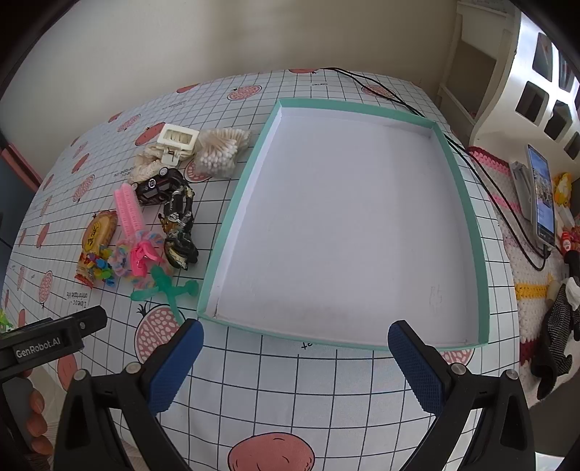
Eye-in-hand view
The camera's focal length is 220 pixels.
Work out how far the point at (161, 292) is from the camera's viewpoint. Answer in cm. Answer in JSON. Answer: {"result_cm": 18.9}
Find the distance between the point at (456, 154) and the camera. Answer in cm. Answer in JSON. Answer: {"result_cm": 24.3}
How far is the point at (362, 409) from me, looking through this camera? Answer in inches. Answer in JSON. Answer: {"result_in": 5.4}
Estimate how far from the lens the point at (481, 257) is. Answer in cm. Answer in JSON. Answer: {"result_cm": 14.9}
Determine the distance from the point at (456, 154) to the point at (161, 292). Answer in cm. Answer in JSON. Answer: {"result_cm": 42.0}
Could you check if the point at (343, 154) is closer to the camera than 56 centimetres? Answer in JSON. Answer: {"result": true}
